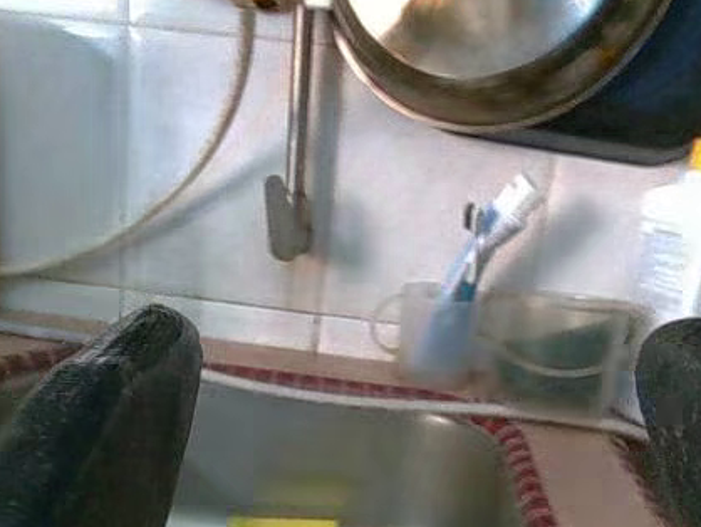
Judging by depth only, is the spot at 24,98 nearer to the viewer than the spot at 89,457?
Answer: No
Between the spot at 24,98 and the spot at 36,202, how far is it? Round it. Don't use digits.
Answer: Nine centimetres
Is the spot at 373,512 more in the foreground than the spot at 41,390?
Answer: No
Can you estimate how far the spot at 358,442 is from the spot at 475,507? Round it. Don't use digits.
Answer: Eleven centimetres
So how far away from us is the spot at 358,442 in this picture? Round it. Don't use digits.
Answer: Fifty-five centimetres
